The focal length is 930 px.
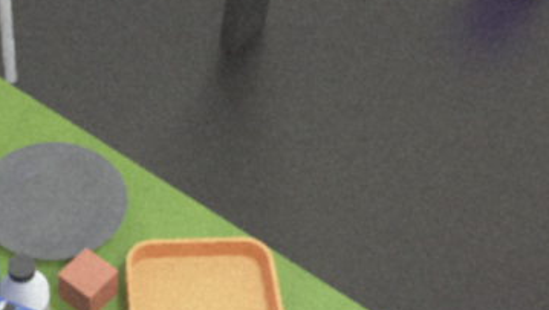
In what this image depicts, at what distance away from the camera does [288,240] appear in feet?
7.077

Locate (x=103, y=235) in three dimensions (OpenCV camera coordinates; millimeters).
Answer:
(-217, 103, 1164)

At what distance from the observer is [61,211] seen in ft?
3.912

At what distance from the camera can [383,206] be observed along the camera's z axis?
2.271 meters

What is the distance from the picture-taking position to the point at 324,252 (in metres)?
2.151

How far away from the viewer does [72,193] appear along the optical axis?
1.215 meters

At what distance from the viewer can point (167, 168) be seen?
88.27 inches

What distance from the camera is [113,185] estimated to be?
1.223 meters

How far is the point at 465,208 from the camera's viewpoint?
7.574 feet

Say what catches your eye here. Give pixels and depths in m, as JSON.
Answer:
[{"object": "block", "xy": [87, 283], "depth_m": 1.071}, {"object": "plate", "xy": [52, 200], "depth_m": 1.201}]
